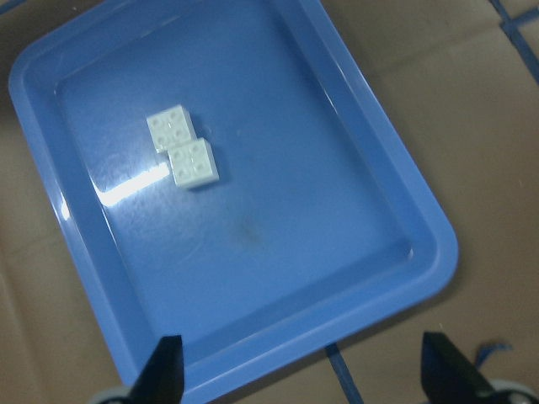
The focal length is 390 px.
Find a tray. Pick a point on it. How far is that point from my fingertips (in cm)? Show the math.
Where the fingertips would meet: pixel (300, 342), depth ≈ 16.0 cm
Tray: pixel (321, 235), depth ≈ 31.2 cm
Ahead = object depth - fingertip depth = 31.2 - 16.0 = 15.2 cm
Right of the fingertips ≈ 2.8 cm
Down from the fingertips ≈ -3.1 cm
Total distance = √(ahead² + right² + down²) = √(15.2² + 2.8² + (-3.1)²) = 15.8 cm
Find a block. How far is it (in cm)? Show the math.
Location: (191, 159)
Edges: (187, 144), (198, 185)
Span in pixels = √((198 - 187)² + (185 - 144)²) = 42 px
Actual span ≈ 3.5 cm
Distance from the camera = focal length · actual span / span in pixels = 390 · 3.5 / 42 = 32.5 cm
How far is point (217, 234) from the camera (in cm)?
32.5
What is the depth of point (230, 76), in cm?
34.1
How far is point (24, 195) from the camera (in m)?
0.359
